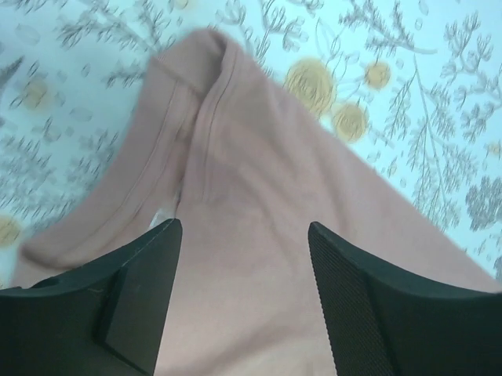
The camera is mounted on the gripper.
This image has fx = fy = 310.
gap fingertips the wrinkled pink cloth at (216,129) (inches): 3
